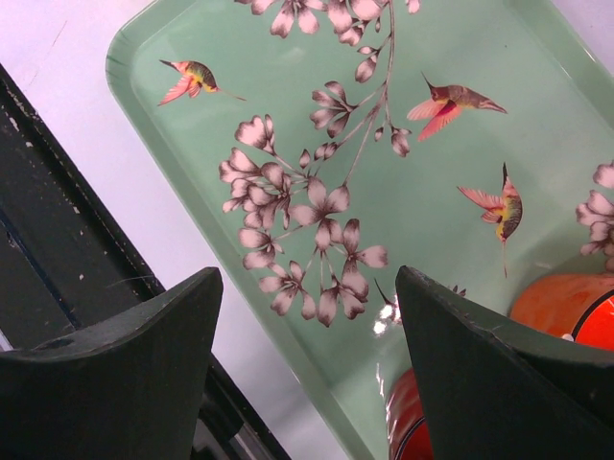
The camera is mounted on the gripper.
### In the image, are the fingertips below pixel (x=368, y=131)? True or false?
true

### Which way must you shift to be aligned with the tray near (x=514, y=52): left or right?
right

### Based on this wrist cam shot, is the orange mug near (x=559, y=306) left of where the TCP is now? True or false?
false

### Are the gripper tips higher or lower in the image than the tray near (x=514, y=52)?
lower

